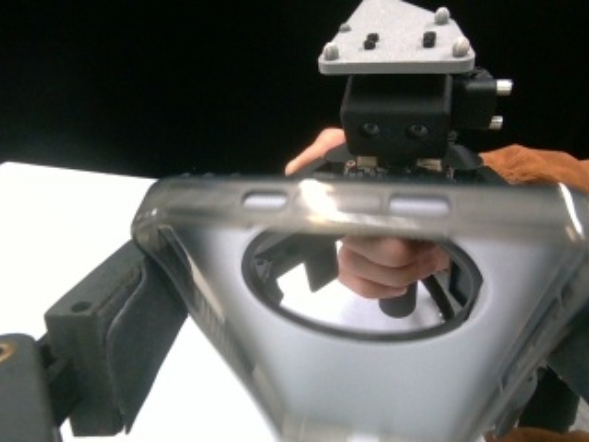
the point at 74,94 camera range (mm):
1147
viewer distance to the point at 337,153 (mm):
197
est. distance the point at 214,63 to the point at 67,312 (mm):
1113
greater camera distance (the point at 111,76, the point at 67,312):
point at 111,76
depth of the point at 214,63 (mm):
1075
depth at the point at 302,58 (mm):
1045
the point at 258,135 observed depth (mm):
1146
